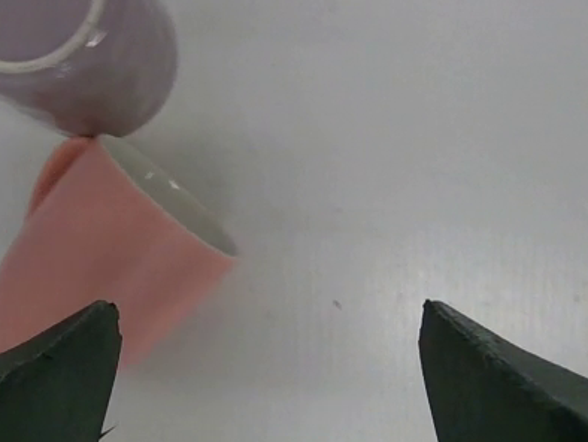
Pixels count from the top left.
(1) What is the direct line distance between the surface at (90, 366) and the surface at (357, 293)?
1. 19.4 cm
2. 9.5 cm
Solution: 1. 19.4 cm
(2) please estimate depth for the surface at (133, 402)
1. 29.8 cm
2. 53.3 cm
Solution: 1. 29.8 cm
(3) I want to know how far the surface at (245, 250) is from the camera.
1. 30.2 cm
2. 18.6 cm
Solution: 1. 30.2 cm
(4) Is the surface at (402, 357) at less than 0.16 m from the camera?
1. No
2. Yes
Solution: 1. No
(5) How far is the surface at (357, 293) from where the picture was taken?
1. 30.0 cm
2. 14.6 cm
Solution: 1. 30.0 cm
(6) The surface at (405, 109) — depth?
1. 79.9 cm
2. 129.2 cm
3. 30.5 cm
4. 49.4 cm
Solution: 3. 30.5 cm
